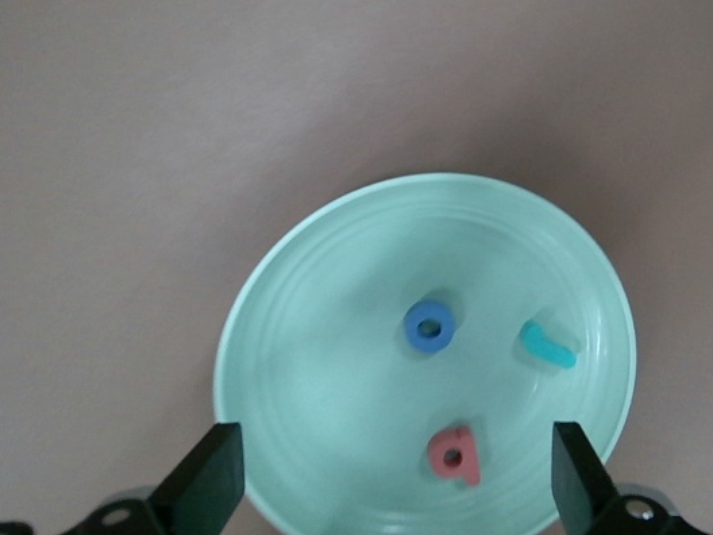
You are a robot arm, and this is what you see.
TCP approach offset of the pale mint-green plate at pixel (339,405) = 3.6in
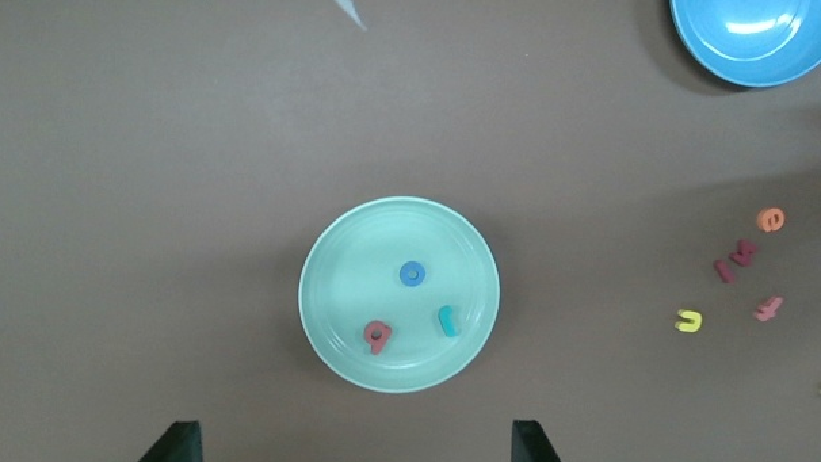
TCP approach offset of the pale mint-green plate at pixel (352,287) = 14.3in
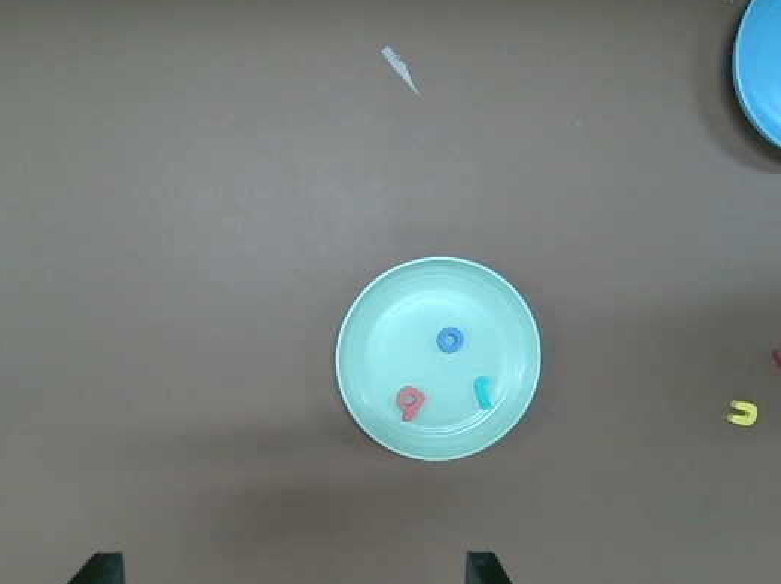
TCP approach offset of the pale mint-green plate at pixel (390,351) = 16.2in
